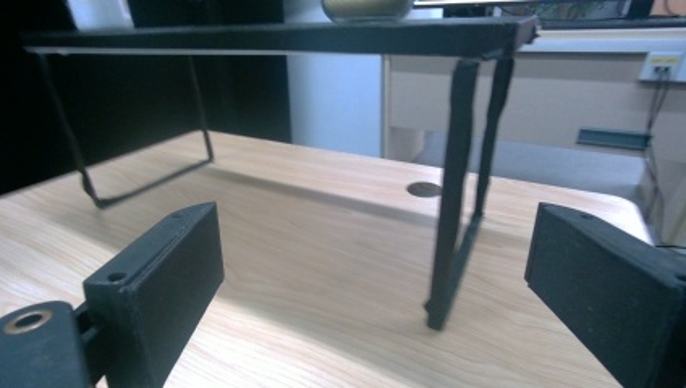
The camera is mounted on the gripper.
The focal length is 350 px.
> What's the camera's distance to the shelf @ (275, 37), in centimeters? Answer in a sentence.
The shelf @ (275, 37) lies at roughly 30.0 cm from the camera.
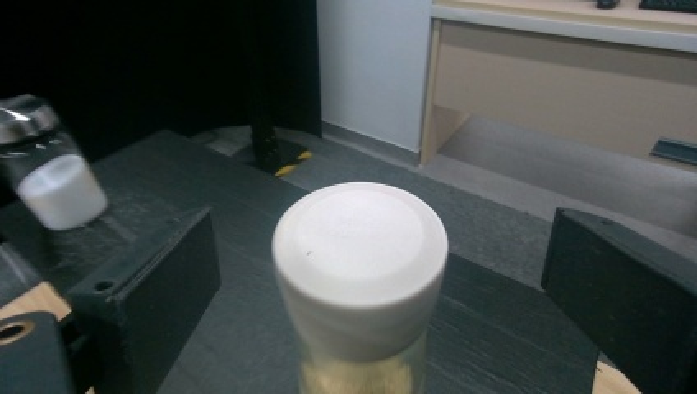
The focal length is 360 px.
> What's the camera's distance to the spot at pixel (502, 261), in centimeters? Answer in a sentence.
The spot at pixel (502, 261) lies at roughly 139.3 cm from the camera.
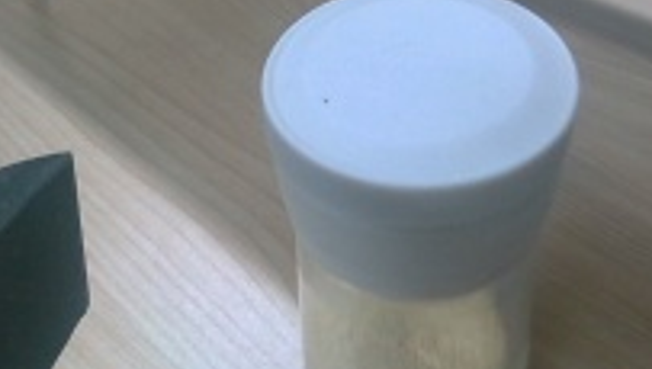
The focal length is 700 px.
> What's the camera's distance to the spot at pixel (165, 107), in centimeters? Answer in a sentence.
The spot at pixel (165, 107) lies at roughly 46.8 cm from the camera.
